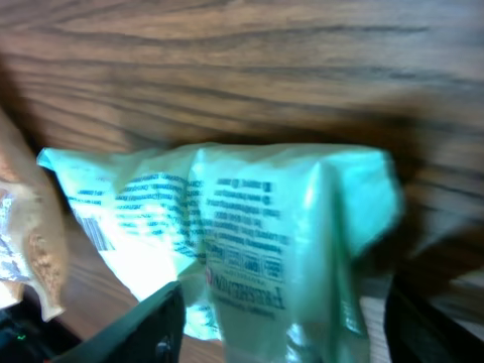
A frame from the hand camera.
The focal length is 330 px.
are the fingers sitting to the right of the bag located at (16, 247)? yes
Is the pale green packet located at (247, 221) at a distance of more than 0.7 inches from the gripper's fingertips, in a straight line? yes
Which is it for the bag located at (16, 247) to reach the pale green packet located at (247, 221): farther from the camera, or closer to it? closer
